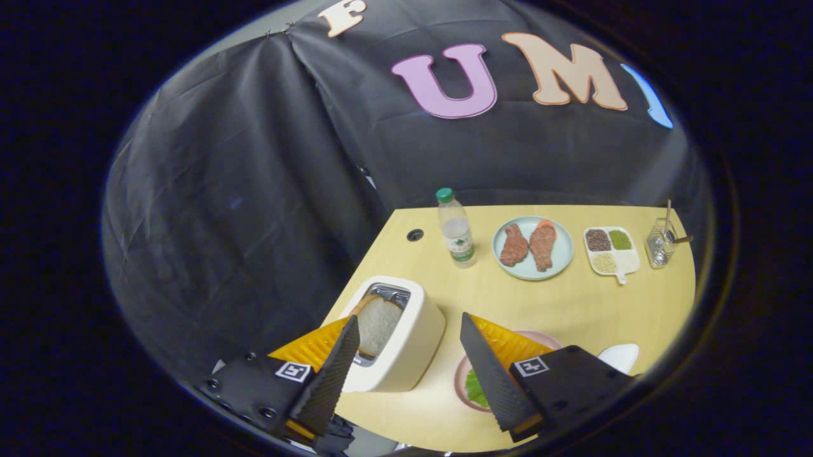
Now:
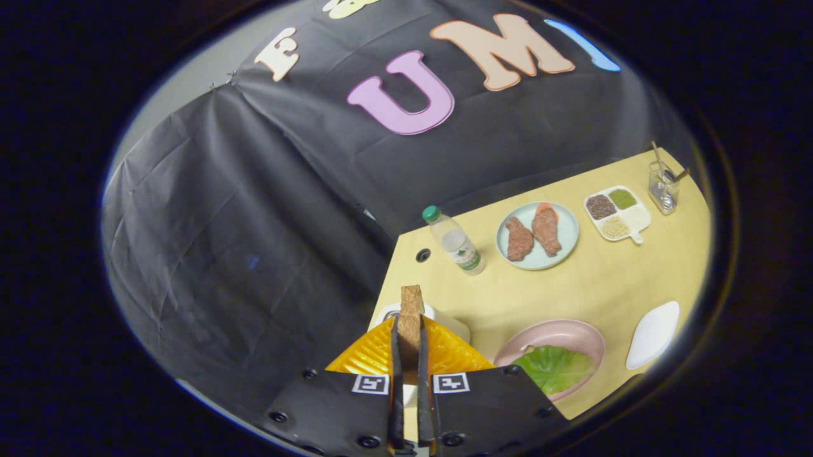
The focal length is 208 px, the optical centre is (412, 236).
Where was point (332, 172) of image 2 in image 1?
[350, 132]
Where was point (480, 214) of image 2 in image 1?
[483, 211]
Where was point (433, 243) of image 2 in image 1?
[433, 225]
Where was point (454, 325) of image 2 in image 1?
[434, 313]
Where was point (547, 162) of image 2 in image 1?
[562, 182]
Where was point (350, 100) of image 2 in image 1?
[395, 70]
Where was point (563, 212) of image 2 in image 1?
[562, 234]
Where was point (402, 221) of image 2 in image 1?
[402, 197]
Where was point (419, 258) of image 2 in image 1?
[410, 236]
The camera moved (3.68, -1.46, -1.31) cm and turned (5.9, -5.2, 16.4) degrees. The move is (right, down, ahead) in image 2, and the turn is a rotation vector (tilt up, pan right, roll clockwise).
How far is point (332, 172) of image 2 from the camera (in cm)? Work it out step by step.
Same point in image 1: (350, 132)
Lens distortion: too large to triangulate
Depth: about 74.8 cm
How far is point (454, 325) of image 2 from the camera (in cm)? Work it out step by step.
Same point in image 1: (434, 313)
Lens distortion: too large to triangulate
Depth: about 30.9 cm
